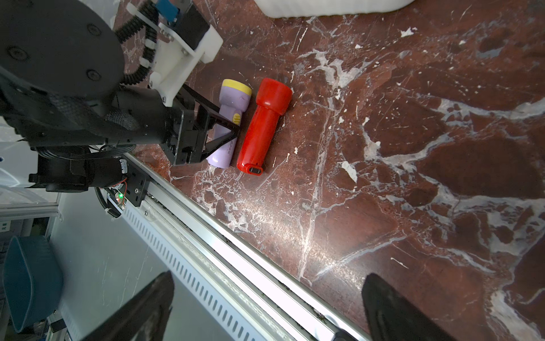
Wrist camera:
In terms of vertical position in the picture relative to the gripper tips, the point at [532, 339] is further down.
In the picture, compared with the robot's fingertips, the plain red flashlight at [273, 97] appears higher.
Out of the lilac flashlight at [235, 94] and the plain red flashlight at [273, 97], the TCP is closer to the plain red flashlight.
